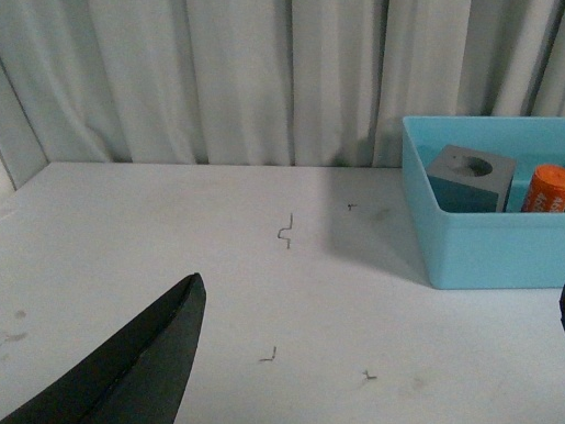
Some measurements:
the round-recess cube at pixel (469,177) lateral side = Right.
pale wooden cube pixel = Pale wooden cube not visible.
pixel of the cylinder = (550,189)
